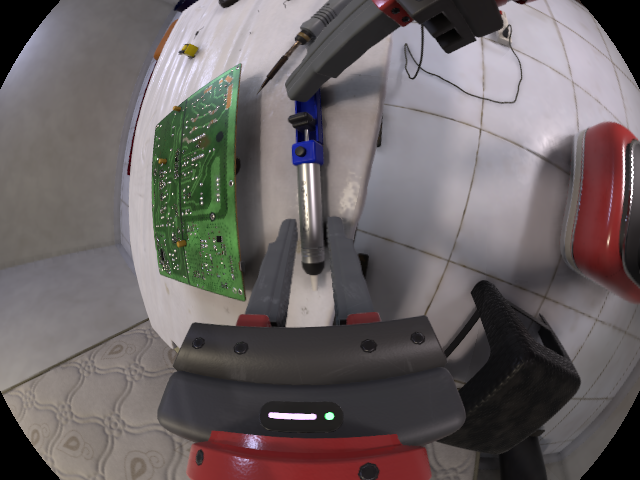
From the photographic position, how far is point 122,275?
1.326m

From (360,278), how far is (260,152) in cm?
16.2

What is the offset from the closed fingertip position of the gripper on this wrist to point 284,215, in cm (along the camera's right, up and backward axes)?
(-2.6, 1.2, -2.3)

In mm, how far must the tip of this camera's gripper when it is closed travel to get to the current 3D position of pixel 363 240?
479

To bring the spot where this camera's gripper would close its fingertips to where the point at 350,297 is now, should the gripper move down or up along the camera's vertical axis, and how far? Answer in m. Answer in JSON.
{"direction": "down", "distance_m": 0.034}

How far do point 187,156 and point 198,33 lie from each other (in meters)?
0.318

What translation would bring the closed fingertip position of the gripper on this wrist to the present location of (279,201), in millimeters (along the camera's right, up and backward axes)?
(-31, 25, -23)

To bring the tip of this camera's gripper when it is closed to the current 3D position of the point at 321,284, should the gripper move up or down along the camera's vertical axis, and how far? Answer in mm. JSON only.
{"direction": "down", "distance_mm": 49}

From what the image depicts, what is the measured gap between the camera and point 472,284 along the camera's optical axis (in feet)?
1.653

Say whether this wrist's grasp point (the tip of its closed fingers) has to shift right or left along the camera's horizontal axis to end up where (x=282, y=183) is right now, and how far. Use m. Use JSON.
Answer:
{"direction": "left", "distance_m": 0.028}

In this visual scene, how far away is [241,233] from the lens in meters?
0.217

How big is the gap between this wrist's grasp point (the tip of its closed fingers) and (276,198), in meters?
0.051

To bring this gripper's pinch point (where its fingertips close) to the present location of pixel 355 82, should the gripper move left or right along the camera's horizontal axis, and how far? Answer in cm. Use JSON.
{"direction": "right", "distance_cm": 3.6}

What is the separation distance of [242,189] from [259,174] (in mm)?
27

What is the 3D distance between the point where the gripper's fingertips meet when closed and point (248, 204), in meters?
0.082

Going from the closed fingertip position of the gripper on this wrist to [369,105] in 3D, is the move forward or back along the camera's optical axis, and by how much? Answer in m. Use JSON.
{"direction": "back", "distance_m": 0.023}

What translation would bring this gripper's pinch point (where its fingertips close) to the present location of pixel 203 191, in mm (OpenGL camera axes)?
(-114, 40, -26)

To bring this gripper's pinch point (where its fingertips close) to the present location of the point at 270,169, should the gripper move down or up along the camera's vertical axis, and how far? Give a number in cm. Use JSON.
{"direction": "up", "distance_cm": 5.7}

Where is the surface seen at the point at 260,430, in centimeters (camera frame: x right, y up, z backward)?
(-1.3, -4.2, -3.2)

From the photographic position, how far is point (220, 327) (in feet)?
0.199
